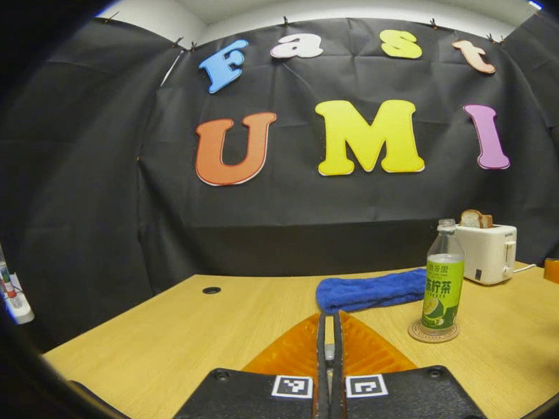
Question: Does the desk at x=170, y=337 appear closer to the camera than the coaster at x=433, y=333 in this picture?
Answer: no

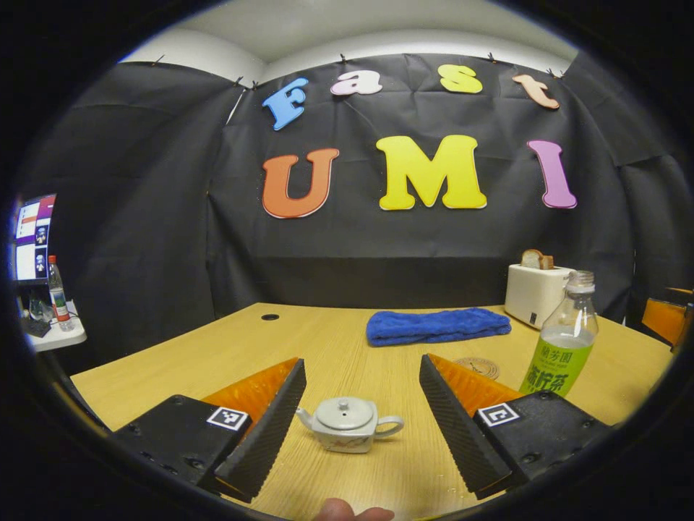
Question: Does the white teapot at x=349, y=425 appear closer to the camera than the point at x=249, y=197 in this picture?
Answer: yes

